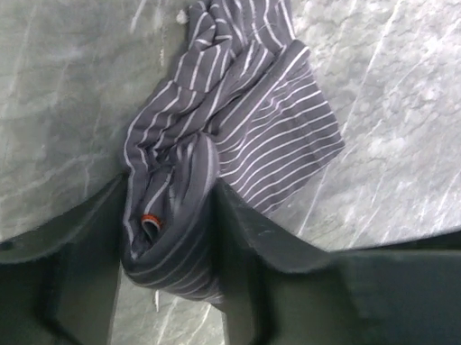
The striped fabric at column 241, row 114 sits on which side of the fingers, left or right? right
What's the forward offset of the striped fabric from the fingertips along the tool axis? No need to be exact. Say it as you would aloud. one inch
